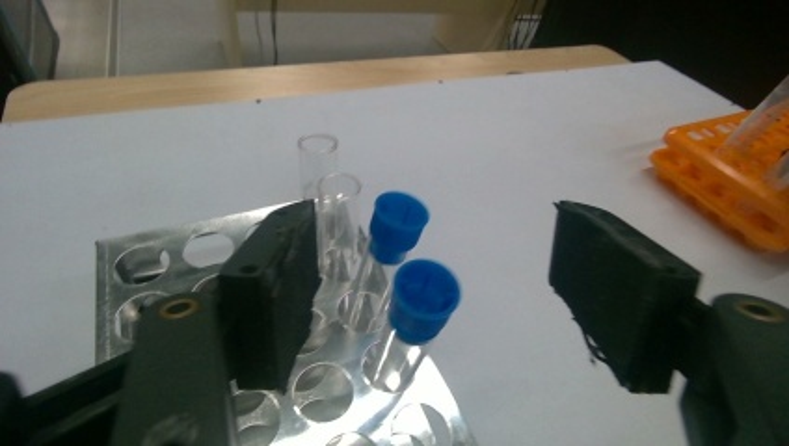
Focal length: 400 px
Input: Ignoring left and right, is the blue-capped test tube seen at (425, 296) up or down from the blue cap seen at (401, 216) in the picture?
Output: down
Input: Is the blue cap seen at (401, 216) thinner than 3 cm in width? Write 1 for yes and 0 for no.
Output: 1
